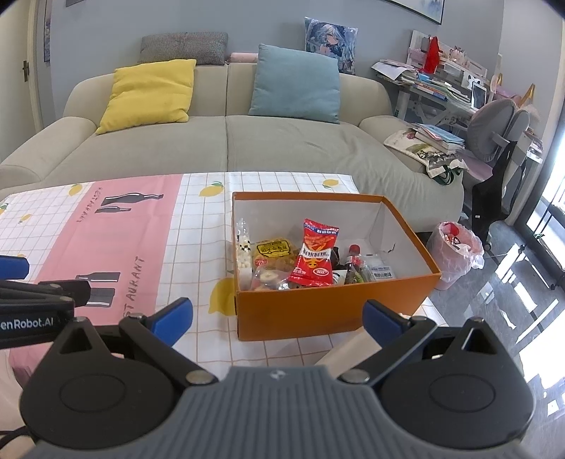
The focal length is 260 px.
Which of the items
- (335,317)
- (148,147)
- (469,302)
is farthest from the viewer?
(469,302)

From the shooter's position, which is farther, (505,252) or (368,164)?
(505,252)

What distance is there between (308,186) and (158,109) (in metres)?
0.791

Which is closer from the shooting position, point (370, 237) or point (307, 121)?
point (370, 237)

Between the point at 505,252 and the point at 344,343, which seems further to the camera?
the point at 505,252

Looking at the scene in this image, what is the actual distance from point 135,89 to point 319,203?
1.130 metres

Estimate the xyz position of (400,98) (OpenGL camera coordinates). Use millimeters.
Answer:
(792, 914, -1425)

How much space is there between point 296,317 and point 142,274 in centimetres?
28.8

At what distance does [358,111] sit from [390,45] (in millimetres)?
622

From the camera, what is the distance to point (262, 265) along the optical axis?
0.431m

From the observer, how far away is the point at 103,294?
384 millimetres

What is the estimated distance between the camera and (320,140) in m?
0.992

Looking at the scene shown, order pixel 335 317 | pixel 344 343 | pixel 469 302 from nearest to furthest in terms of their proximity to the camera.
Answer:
1. pixel 344 343
2. pixel 335 317
3. pixel 469 302

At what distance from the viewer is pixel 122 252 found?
1.523ft

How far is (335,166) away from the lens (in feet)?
2.850

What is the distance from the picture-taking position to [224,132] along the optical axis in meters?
1.024

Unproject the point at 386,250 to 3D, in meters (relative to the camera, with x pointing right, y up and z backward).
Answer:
(0.213, -0.023, -0.495)

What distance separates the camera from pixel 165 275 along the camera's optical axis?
1.439ft

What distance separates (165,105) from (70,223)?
2.439 ft

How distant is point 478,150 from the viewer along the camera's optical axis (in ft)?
3.308

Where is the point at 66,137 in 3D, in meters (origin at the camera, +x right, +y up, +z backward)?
(-1.014, 0.484, -0.888)

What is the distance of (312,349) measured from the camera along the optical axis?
36.5cm

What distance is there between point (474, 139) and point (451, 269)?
69.3 cm
